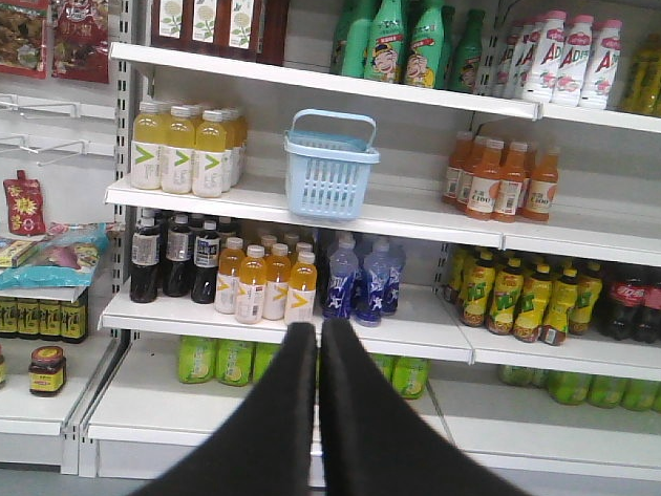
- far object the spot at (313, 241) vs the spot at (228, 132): The spot at (313, 241).
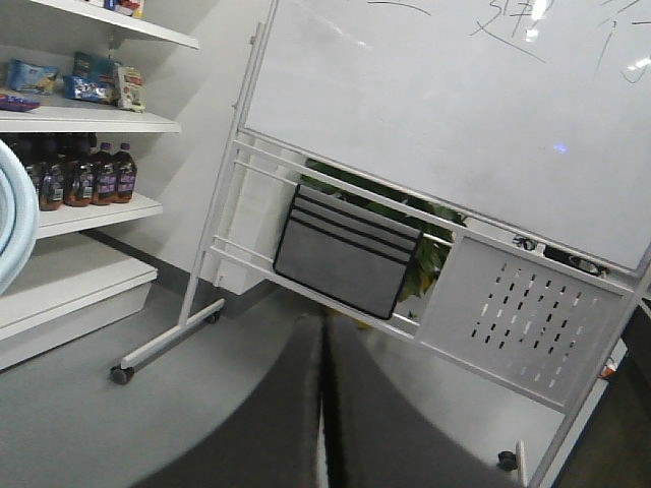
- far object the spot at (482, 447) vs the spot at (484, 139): The spot at (482, 447).
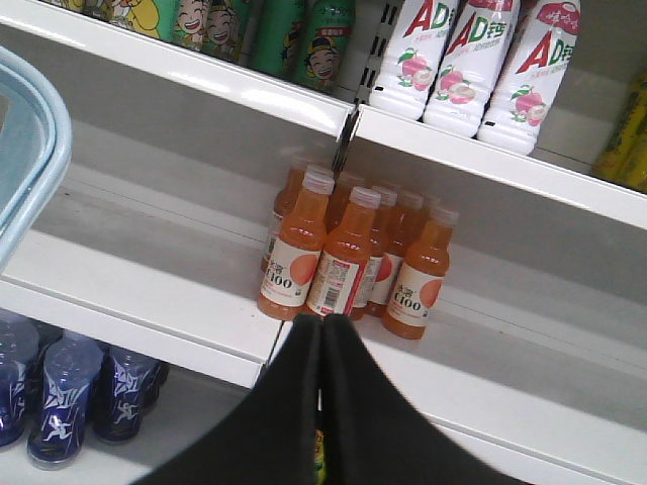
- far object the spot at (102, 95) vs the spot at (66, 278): The spot at (102, 95).
